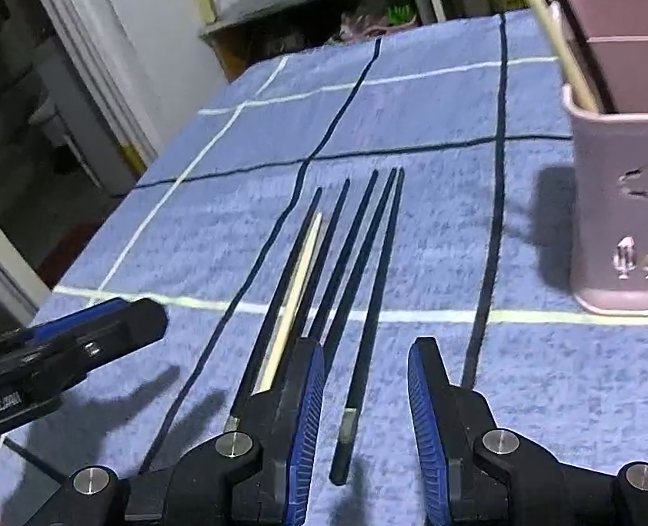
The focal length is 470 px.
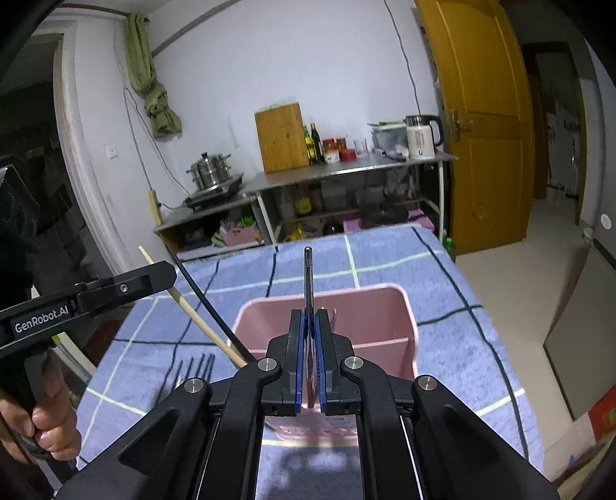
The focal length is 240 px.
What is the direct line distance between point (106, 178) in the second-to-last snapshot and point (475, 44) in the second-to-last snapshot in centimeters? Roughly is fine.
distance from point (106, 178) in the second-to-last snapshot to point (475, 44) in the second-to-last snapshot is roughly 200 centimetres

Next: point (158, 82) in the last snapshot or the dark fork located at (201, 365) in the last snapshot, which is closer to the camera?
Of point (158, 82) in the last snapshot and the dark fork located at (201, 365) in the last snapshot, nearest the camera position is the dark fork located at (201, 365) in the last snapshot.

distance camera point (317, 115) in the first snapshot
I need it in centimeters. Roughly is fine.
Point (317, 115) in the first snapshot sits 47 centimetres from the camera.

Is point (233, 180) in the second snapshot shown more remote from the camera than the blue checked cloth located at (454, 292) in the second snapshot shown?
yes

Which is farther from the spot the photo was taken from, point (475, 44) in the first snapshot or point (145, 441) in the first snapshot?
Of point (475, 44) in the first snapshot and point (145, 441) in the first snapshot, the one with the larger depth is point (475, 44) in the first snapshot.

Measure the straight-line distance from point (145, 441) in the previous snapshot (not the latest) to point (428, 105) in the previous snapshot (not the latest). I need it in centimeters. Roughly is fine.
Measured point to point, point (145, 441) in the previous snapshot (not the latest) and point (428, 105) in the previous snapshot (not the latest) are 35 centimetres apart.

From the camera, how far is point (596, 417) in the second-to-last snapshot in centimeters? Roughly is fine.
Judging by eye, point (596, 417) in the second-to-last snapshot is 17 centimetres from the camera.

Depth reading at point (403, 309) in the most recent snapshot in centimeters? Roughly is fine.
Relative to the camera, point (403, 309) in the most recent snapshot sits at a depth of 18 centimetres.

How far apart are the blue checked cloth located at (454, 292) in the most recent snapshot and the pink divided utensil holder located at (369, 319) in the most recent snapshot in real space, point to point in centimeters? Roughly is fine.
The estimated distance from the pink divided utensil holder located at (369, 319) in the most recent snapshot to the blue checked cloth located at (454, 292) in the most recent snapshot is 21 centimetres.

